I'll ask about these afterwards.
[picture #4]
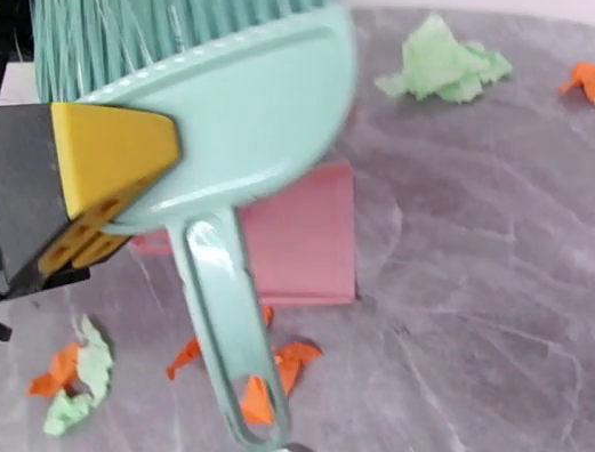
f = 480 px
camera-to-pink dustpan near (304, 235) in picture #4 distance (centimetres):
43
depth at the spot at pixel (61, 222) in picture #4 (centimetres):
13
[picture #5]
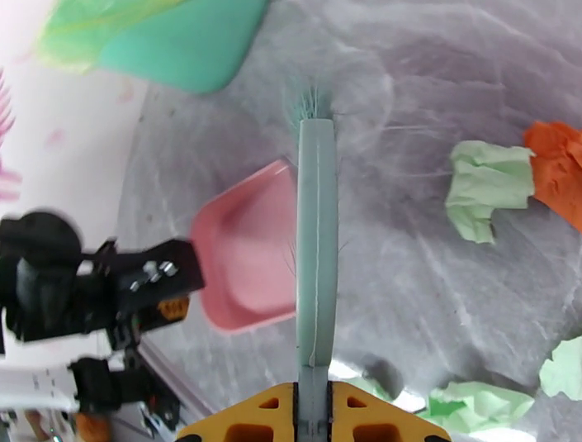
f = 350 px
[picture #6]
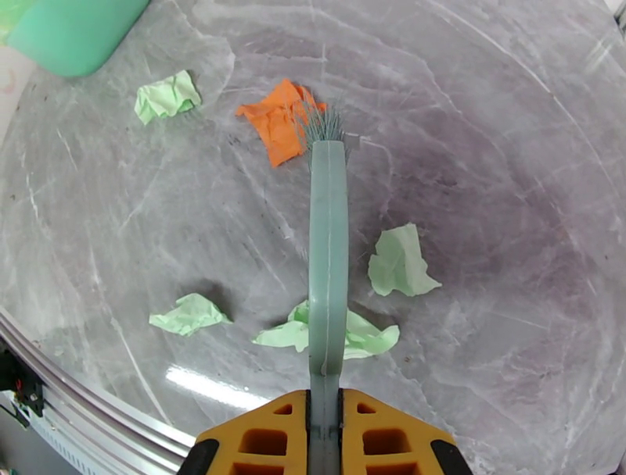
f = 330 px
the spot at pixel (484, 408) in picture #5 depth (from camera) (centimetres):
17
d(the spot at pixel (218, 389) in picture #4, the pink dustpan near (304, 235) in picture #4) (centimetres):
28
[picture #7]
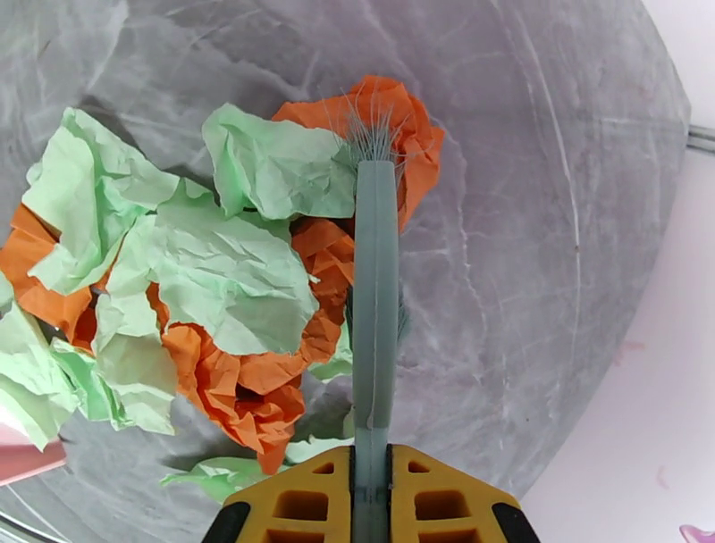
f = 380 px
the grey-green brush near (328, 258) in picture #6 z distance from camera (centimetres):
8
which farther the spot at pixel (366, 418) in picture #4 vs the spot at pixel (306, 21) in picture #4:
spot at pixel (366, 418) in picture #4
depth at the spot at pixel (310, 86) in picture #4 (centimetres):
14
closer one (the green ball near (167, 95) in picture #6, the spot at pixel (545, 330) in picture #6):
spot at pixel (545, 330) in picture #6
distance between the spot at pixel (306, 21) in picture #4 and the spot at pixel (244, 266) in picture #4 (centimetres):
8
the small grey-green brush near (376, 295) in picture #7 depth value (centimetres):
8
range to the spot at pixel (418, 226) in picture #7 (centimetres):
20
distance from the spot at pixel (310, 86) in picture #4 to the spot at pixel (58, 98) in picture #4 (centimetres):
9
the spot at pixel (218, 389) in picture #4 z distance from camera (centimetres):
15
